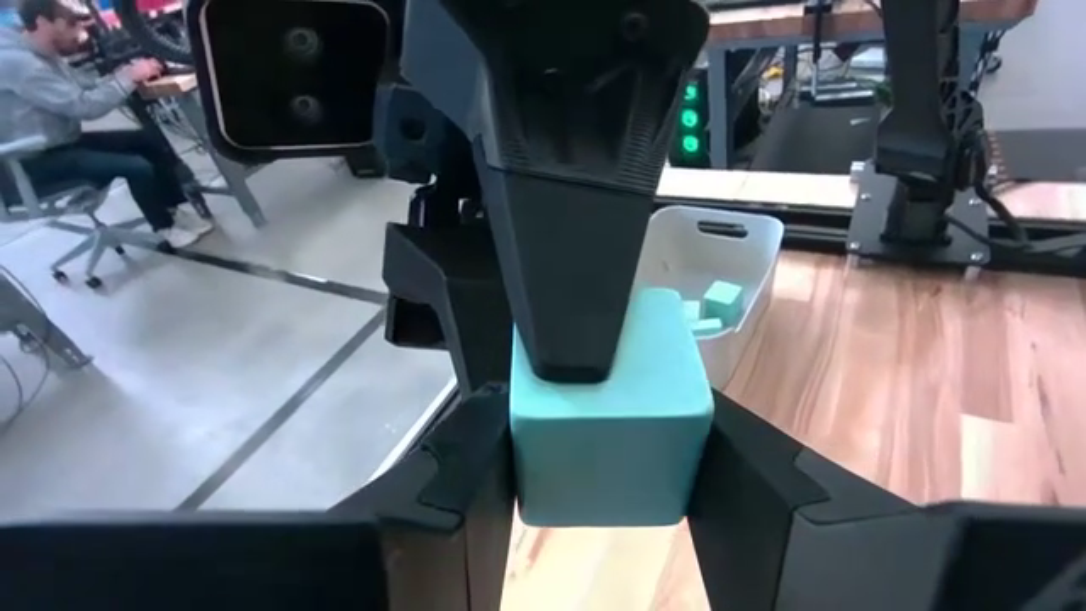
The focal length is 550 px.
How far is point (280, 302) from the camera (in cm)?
255.7
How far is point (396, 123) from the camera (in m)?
0.15
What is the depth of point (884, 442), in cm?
43.8
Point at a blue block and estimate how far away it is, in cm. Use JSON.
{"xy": [608, 438], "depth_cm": 8.4}
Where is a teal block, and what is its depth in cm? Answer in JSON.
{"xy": [722, 299], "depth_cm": 56.0}
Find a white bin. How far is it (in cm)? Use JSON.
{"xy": [691, 257], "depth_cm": 63.5}
